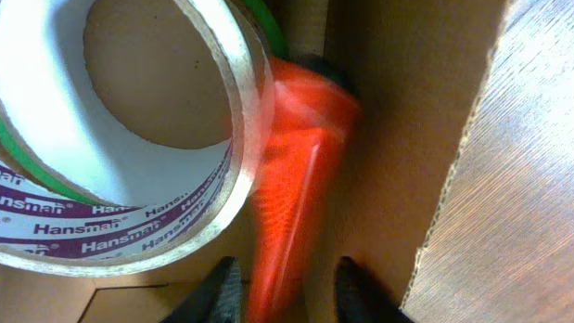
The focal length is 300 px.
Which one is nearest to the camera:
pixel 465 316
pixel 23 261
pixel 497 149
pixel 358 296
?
pixel 358 296

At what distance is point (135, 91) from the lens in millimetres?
134

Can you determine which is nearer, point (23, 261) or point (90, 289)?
point (23, 261)

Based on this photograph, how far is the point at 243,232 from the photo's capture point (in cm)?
16.9

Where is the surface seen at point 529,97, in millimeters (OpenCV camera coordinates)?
(129, -34, 157)

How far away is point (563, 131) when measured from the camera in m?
0.169

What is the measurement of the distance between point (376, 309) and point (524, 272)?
241 mm

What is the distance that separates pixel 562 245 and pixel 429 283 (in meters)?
0.102

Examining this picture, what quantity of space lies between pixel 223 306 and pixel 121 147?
98mm

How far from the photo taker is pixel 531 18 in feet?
0.451

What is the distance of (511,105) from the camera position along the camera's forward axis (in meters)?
0.157

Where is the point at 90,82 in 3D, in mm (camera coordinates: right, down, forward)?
(-85, -34, 131)

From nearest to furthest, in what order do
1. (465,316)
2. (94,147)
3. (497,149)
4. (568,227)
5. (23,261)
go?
1. (23,261)
2. (94,147)
3. (497,149)
4. (568,227)
5. (465,316)

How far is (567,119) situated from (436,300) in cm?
15.3

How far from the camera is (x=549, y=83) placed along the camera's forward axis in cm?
15.4

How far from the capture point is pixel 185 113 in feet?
0.465

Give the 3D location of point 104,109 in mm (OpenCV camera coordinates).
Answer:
(-83, -23, 137)

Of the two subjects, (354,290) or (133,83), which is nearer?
(354,290)

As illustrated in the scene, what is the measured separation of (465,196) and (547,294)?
15.3cm

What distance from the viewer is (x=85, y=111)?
0.428 ft

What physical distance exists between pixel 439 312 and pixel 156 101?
257mm

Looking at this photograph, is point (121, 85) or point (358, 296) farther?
point (121, 85)

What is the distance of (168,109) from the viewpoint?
0.140m
